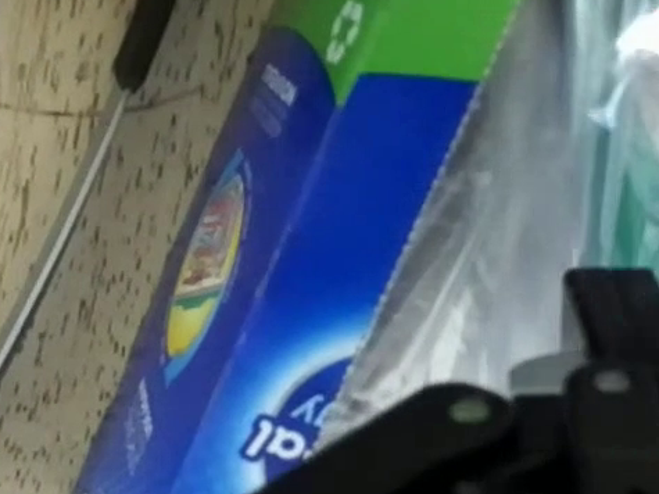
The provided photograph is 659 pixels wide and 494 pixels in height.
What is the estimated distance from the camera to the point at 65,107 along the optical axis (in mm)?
233

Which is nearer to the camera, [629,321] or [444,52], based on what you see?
[629,321]

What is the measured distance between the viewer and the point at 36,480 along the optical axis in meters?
0.26

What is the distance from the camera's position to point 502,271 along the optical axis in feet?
0.59

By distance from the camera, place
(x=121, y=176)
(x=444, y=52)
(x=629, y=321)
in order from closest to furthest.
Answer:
(x=629, y=321)
(x=444, y=52)
(x=121, y=176)

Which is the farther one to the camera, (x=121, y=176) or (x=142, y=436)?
(x=121, y=176)

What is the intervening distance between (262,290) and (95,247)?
0.278ft

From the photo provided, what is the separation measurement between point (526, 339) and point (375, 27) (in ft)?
0.20

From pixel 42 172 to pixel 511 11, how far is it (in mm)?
121

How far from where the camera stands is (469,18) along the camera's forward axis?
0.16m

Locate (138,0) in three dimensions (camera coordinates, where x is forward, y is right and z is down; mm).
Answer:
(222, -40, -53)

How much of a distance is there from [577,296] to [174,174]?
4.67 inches

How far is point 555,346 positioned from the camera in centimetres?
18.0

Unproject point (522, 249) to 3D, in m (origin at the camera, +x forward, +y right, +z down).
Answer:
(0.178, 0.034, 0.000)

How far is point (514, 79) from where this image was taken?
0.17m

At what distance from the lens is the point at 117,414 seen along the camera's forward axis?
0.24m

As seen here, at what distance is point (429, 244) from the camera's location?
0.583 ft
